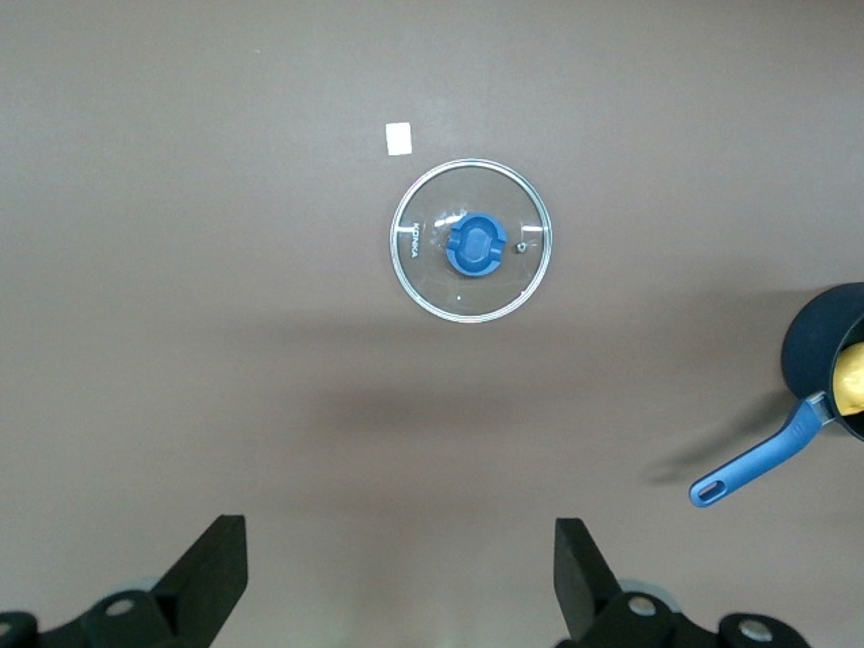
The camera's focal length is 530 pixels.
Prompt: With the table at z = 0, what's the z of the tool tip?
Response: I'd estimate 42.0 cm.

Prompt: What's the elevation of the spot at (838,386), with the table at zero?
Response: Its height is 7.0 cm.

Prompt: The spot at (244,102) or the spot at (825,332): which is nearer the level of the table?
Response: The spot at (244,102) is lower.

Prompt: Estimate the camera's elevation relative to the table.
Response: It's 56.8 cm up.

